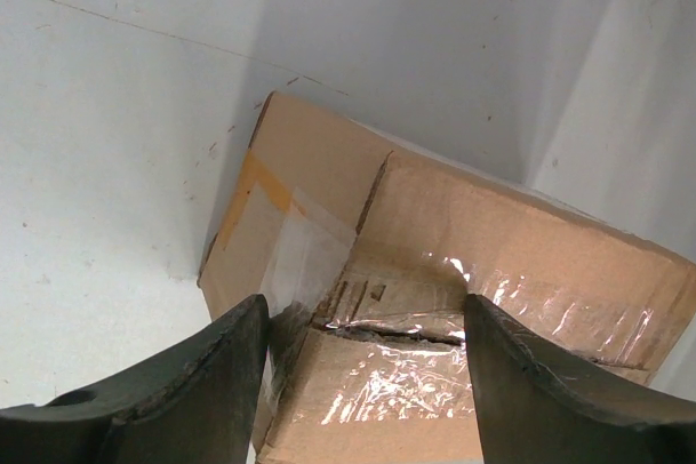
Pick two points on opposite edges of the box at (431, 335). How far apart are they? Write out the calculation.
Physical size: about 9.3 cm
Edge pixels: (381, 463), (493, 181)
Apparent size = sqrt((493 - 381)^2 + (463 - 181)^2) = 303 px
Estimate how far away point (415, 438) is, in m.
0.16
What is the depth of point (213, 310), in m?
0.21
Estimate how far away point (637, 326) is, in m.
0.19
